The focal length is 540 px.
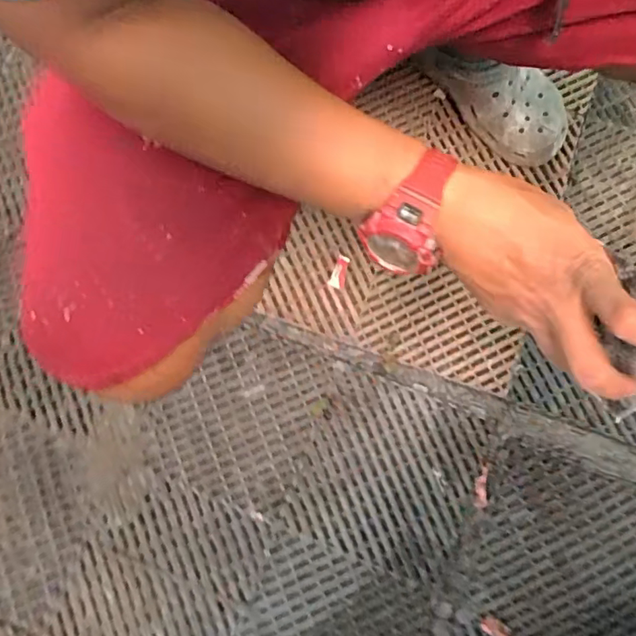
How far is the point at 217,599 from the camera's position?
65.2cm

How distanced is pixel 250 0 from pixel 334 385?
0.44 metres

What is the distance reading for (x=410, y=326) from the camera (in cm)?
67.4

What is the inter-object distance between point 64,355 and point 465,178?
26.6 centimetres

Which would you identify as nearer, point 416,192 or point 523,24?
point 416,192

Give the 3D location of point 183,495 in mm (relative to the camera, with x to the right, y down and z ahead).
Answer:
(-153, 203, 674)

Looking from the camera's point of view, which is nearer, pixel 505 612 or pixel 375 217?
pixel 375 217

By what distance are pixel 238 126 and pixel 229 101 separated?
14mm

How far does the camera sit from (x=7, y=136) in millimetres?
768

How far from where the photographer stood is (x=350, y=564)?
0.64m

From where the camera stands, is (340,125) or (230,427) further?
(230,427)

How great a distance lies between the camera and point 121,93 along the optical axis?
286 millimetres

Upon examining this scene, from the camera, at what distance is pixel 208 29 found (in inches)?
11.41

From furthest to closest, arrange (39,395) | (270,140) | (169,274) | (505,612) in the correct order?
(39,395) > (505,612) > (169,274) > (270,140)

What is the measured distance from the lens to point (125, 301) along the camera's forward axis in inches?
13.46

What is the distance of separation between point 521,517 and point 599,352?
38.8 cm

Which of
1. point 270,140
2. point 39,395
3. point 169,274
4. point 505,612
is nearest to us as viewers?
point 270,140

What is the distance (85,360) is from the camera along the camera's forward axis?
13.65 inches

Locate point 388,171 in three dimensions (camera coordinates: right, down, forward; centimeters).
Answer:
(4.4, -9.0, 32.0)

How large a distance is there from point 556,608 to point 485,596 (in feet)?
0.26

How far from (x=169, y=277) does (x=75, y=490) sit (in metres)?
0.44

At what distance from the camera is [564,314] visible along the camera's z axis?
1.027 ft

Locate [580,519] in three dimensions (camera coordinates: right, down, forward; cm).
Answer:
(30.7, 23.2, 62.6)
